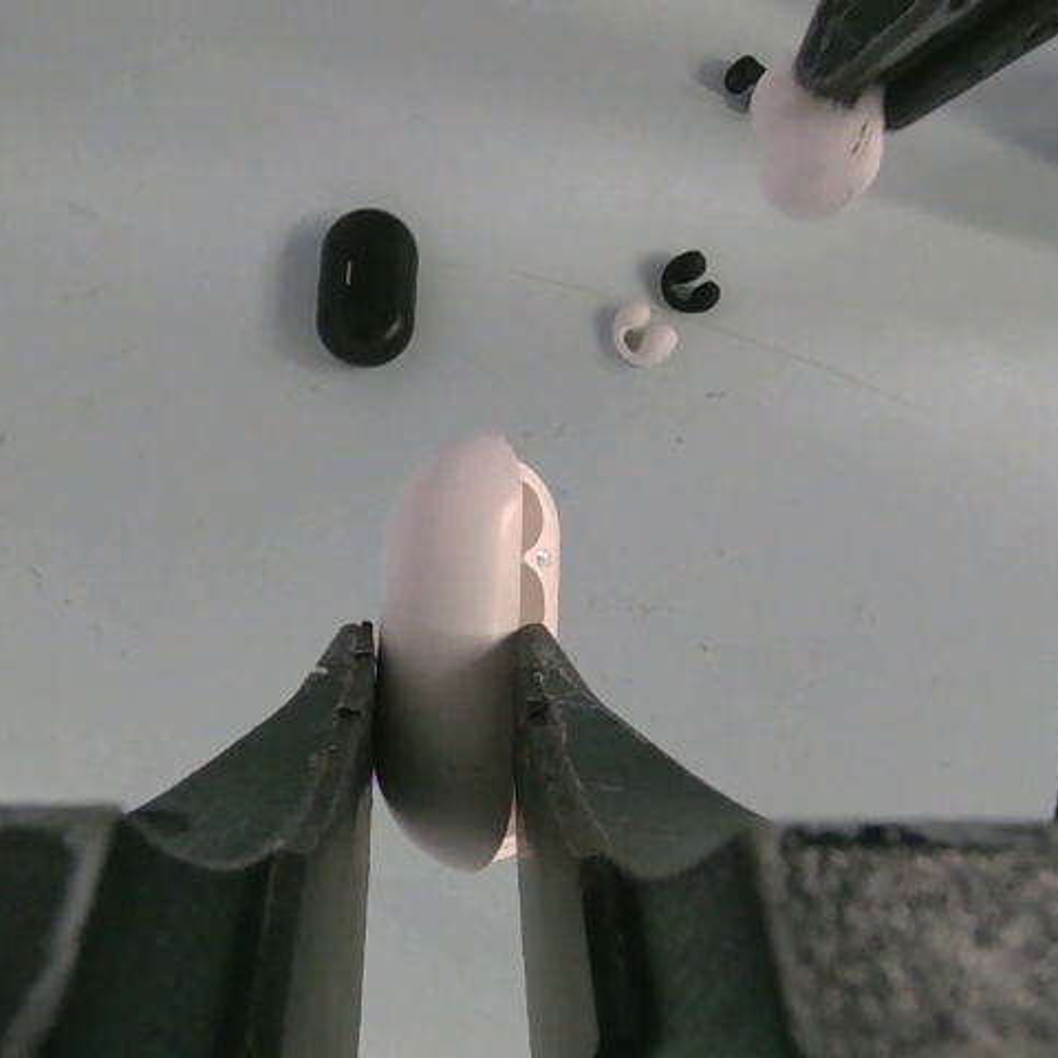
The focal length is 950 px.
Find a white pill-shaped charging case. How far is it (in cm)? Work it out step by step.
Location: (472, 534)
Endpoints: (456, 867), (477, 437)
Size in the image = sqrt((477 - 456)**2 + (867 - 437)**2) = 431 px
Physical size ~ 6.2 cm
Distance from the camera = focal length * physical size / size in the image = 950 * 6.2 / 431 = 13.7 cm
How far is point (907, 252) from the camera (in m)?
0.429
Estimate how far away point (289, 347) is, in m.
0.394
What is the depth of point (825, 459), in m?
0.405
